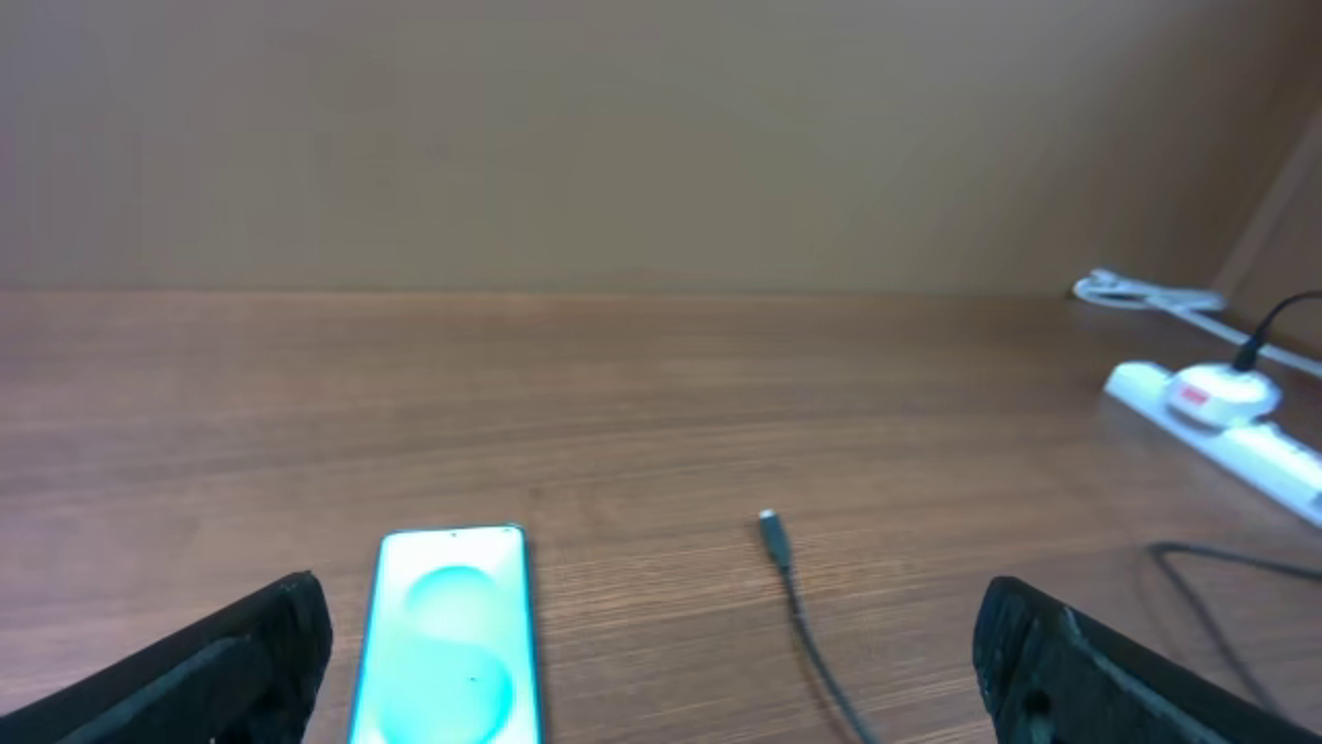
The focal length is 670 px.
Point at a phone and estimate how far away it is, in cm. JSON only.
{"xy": [447, 674], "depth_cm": 26.7}
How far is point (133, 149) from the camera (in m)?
0.483
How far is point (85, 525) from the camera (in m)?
0.316
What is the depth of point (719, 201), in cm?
63.8
